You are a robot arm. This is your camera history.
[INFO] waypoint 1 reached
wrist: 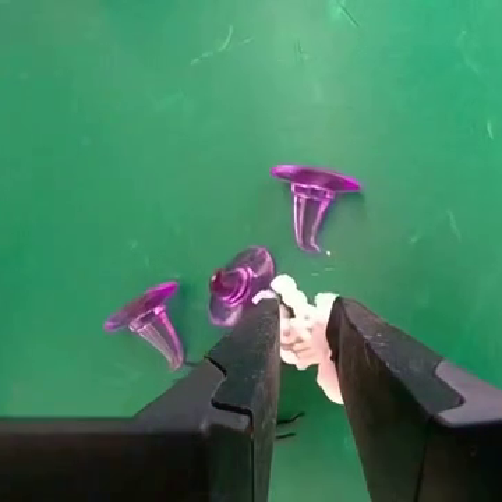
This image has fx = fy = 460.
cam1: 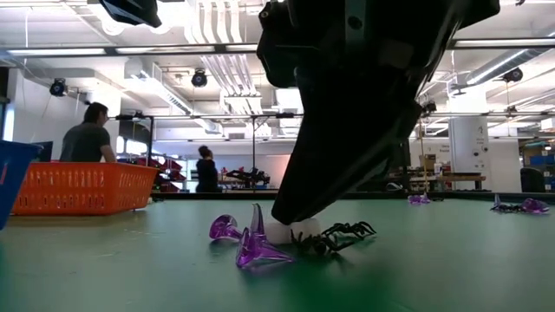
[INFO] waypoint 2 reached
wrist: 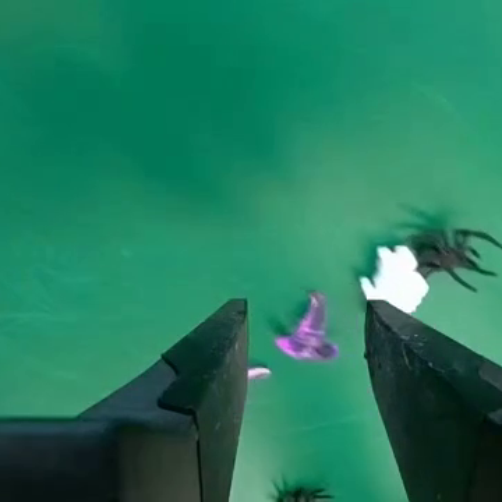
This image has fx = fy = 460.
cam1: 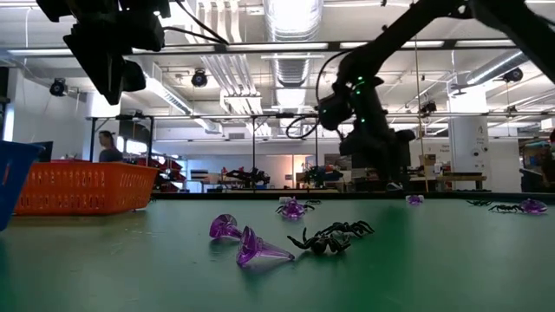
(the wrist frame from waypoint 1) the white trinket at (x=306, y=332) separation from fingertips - 0.3 cm
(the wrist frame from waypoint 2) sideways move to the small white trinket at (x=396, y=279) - 3.3 cm to the right
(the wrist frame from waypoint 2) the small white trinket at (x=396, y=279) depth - 16.2 cm
